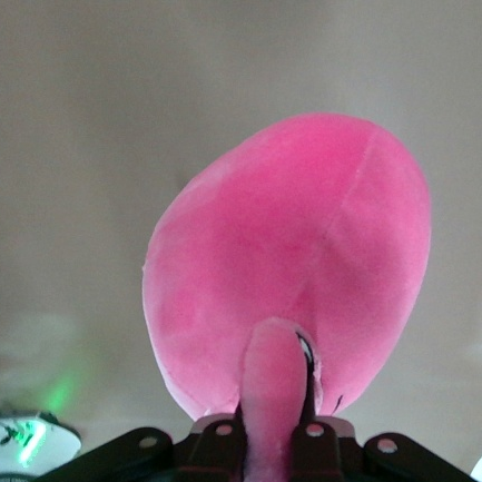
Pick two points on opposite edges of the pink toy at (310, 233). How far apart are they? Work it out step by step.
Physical size ≈ 16.6 cm
Edges: (190, 415), (380, 127)
Size in pixels = √((380 - 190)² + (415 - 127)²) = 345 px
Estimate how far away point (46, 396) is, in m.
0.89
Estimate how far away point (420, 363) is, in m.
0.79
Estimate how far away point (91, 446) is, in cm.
103.9
